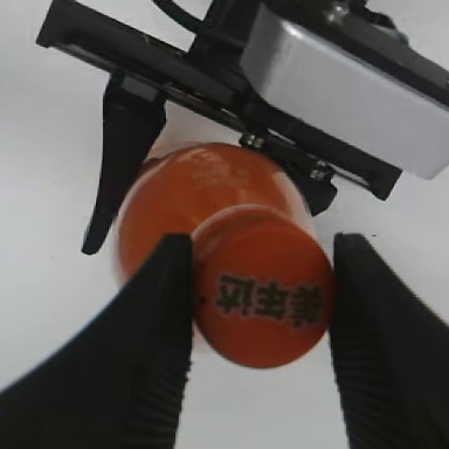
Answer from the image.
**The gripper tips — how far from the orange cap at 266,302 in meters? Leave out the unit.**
0.012

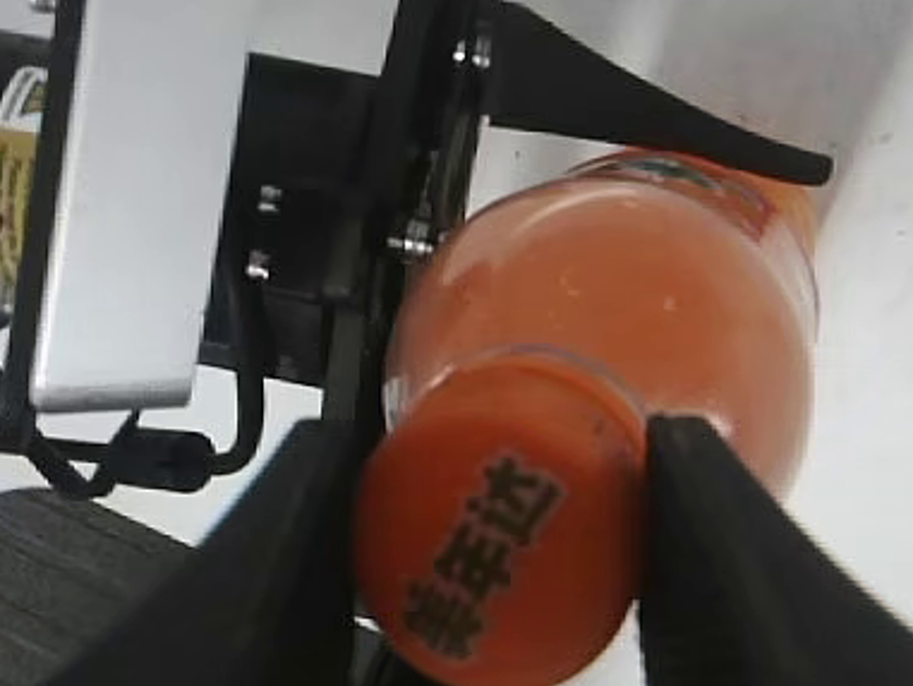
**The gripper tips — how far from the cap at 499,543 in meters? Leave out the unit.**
0.016

